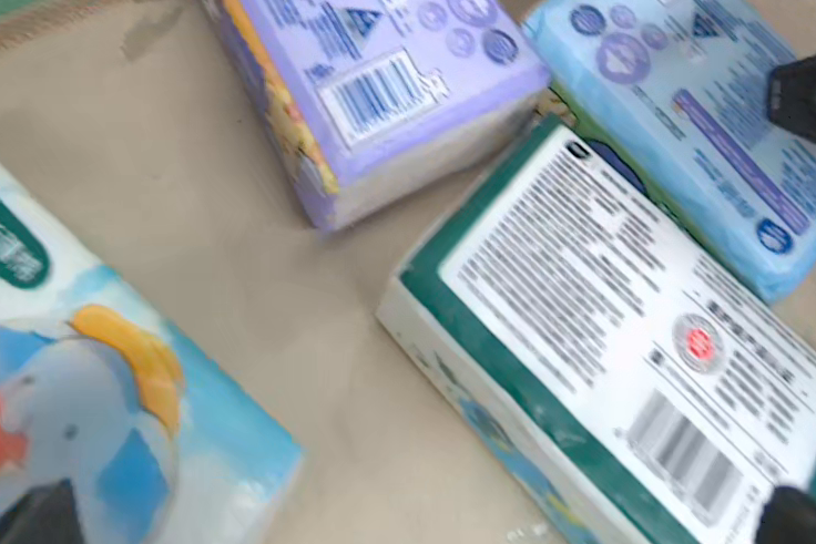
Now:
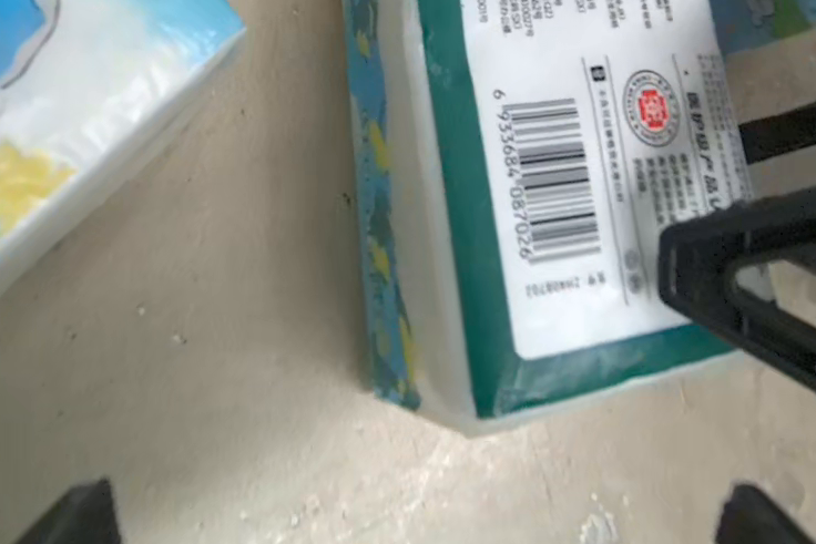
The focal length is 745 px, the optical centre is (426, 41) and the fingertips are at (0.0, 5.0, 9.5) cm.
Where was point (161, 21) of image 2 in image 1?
[246, 466]
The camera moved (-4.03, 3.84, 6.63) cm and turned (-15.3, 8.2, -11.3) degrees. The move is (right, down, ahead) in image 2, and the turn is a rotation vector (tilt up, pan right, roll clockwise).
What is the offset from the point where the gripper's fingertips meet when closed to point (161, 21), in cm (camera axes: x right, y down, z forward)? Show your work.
Same point in image 1: (246, 466)
Lens distortion: small, but non-square pixels can throw off triangulation
Depth by eye ≈ 12.9 cm
Right of the camera = (x - centre x) × depth / focal length = (161 - 426) × 12.9 / 745 = -4.6 cm
Down from the camera = (y - centre y) × depth / focal length = (21 - 41) × 12.9 / 745 = -0.3 cm
Offset = (right, down, depth) - fingertips = (-4.6, -0.3, 12.9) - (0.0, 5.0, 9.5) = (-4.6, -5.3, 3.4) cm
Is that point where the fingertips would close? no
